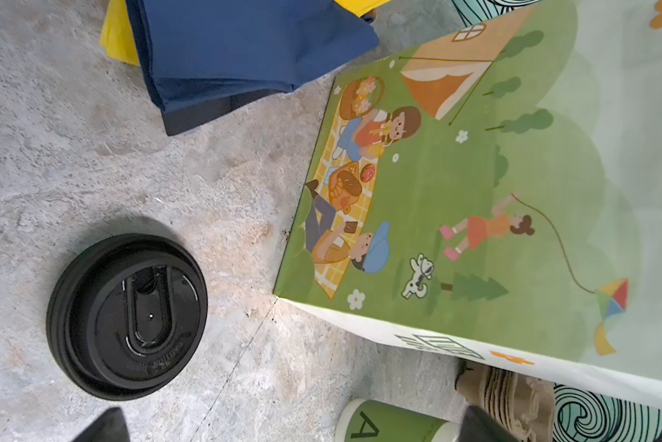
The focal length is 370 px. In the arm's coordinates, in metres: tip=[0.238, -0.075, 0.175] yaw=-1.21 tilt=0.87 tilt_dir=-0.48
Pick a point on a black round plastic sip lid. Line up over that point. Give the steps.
Black round plastic sip lid: pixel (127, 305)
Spot straight below the gripper: (113, 328)
Gap right in the image ~ 0.007 m
Gap up in the image ~ 0.010 m
Image right, in the arm's axes = (cos(yaw), sin(yaw)) = (cos(-1.21), sin(-1.21)) = (0.353, -0.936)
Image up, in the arm's axes = (-sin(yaw), cos(yaw)) = (0.936, 0.353)
Move = gap right * image right + gap up * image up = 0.007 * (0.353, -0.936) + 0.010 * (0.936, 0.353) = (0.012, -0.003) m
Target = tip + move = (0.238, -0.075) + (0.012, -0.003) = (0.250, -0.078) m
Length of the move = sqrt(0.012**2 + (-0.003)**2) = 0.012 m
Already lined up (within 0.02 m)? 0.012 < 0.02, so yes
